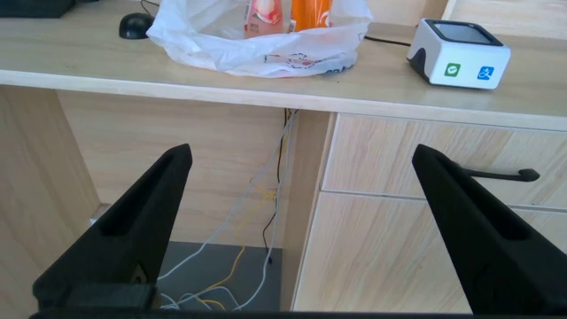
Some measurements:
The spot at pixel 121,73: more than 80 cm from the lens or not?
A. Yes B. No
B.
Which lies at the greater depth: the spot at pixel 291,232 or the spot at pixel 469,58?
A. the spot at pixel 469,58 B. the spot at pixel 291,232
B.
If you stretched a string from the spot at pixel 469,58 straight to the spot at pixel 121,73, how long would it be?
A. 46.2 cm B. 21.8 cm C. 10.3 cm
A.
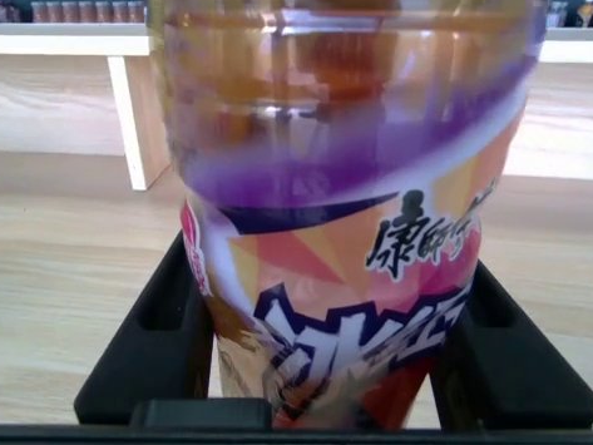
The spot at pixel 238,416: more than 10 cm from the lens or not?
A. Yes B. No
B.
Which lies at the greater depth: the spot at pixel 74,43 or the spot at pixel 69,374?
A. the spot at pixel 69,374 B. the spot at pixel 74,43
B.
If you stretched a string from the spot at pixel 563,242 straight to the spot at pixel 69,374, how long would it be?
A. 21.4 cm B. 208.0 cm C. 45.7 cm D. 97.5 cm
C.
